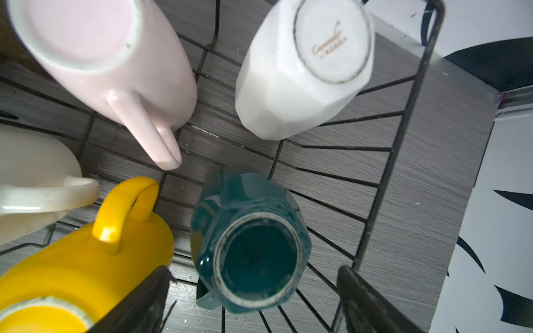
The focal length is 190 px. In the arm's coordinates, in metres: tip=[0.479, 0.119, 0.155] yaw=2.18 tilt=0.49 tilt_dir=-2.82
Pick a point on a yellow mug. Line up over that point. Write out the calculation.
Yellow mug: pixel (63, 288)
Where the gripper would land: (251, 271)
Error right in the image ≈ -0.094 m
Error up in the image ≈ -0.006 m
Image right, in the arm's axes = (cos(yaw), sin(yaw)) = (cos(2.18), sin(2.18)) = (-0.572, 0.820)
Image up, in the arm's axes = (-sin(yaw), cos(yaw)) = (-0.820, -0.572)
Move = error right × image right + error up × image up = -0.094 × (-0.572, 0.820) + (-0.006) × (-0.820, -0.572) = (0.059, -0.074) m
Target = tip + move = (0.479, 0.119) + (0.059, -0.074) = (0.538, 0.045) m
Distance to move = √(0.059² + (-0.074)²) = 0.095 m
Lined up already (within 0.02 m)? 0.095 ≥ 0.02, so no
